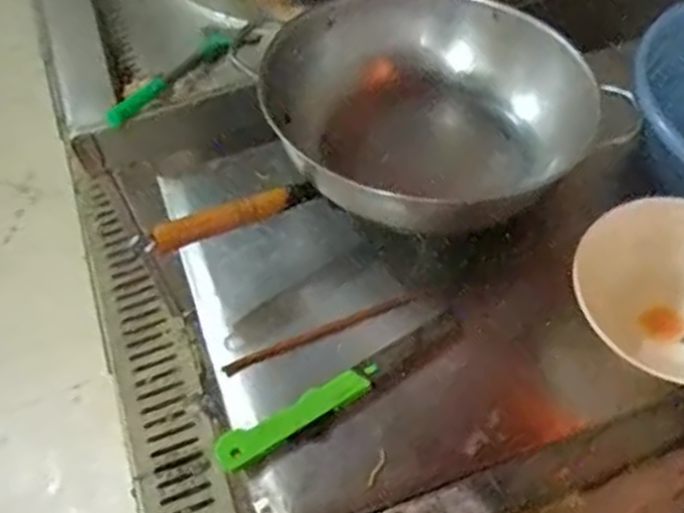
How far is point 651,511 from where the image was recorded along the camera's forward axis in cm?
73.7

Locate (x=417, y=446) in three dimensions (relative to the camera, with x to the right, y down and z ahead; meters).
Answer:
(0.073, 0.185, 0.749)

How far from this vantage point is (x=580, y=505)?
743mm

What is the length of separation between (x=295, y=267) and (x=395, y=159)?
0.210 m

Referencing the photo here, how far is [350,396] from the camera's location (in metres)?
0.782

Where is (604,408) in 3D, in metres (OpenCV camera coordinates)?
(0.260, 0.151, 0.754)

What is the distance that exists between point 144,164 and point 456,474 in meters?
0.804

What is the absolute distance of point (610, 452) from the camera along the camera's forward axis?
75.4 cm

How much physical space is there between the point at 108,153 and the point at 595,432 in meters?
0.837

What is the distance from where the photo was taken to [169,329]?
1.776 m

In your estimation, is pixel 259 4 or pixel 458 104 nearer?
pixel 458 104

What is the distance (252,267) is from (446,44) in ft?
1.172

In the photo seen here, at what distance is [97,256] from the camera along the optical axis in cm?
190.4

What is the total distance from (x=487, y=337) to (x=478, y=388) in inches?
2.17

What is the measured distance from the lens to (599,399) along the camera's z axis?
2.477 feet

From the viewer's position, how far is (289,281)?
2.916ft

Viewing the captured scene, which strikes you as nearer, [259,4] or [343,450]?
[343,450]

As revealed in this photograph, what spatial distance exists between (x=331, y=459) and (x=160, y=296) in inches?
44.80

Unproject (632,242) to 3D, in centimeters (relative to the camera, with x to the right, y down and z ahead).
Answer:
(30.7, -1.5, 80.8)

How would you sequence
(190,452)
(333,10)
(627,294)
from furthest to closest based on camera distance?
(190,452) > (333,10) > (627,294)

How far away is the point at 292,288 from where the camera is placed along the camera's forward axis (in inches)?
35.06

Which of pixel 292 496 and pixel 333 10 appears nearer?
pixel 292 496

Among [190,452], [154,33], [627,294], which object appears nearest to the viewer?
[627,294]
